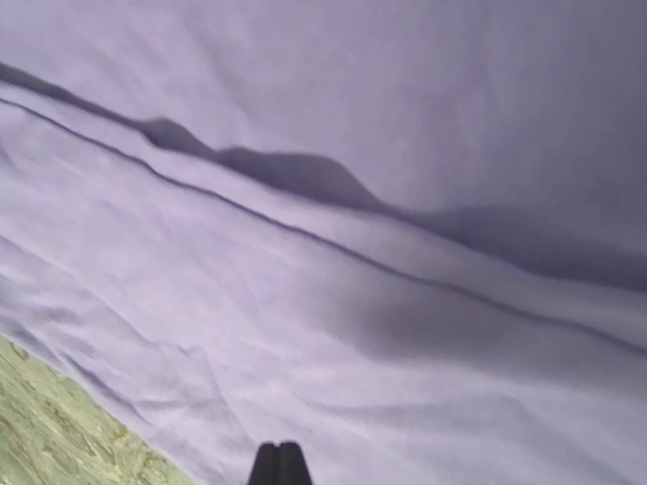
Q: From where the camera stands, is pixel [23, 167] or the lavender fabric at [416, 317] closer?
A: the lavender fabric at [416, 317]
